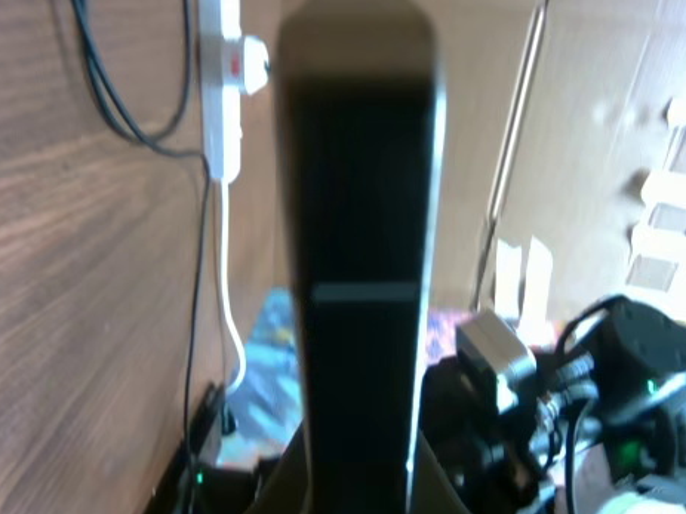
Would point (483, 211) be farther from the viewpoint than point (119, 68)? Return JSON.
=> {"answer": true}
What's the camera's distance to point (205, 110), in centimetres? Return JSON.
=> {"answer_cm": 50.9}
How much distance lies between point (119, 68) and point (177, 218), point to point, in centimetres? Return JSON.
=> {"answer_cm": 16.7}
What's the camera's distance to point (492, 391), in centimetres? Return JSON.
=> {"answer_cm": 25.2}
